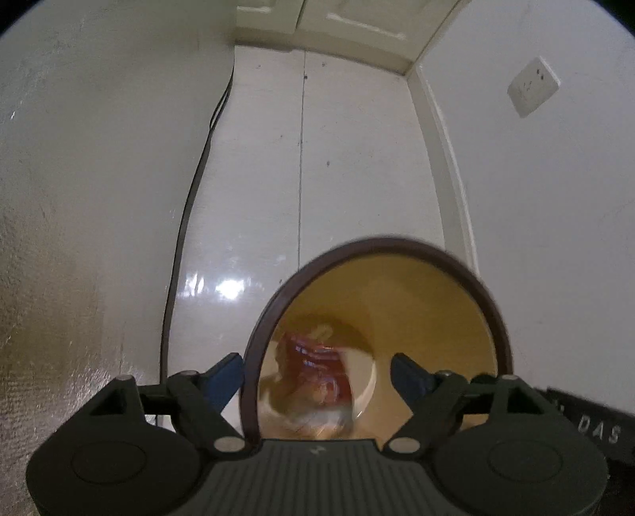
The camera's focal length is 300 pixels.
depth of point (324, 233): 51.6 cm.
deeper object, point (548, 215) vs point (333, 171): Point (333, 171).
more remote of the wall socket at (532, 87) and point (351, 123): Point (351, 123).
point (174, 183) camera distance: 34.1 cm.
